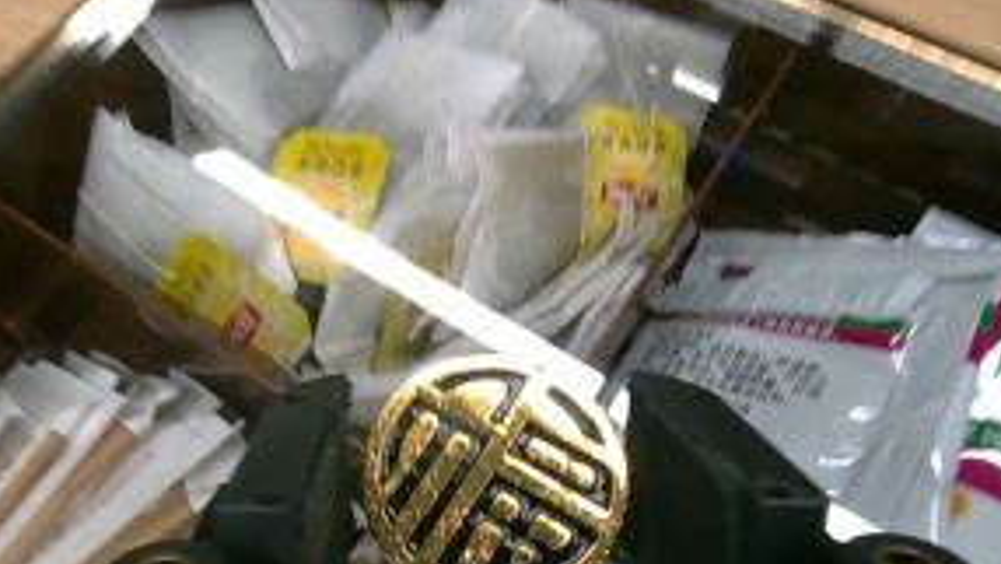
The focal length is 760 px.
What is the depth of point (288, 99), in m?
0.169
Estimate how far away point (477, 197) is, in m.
0.147
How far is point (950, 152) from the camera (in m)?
0.158
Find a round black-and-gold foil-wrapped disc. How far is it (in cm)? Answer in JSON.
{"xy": [495, 467], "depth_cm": 8.8}
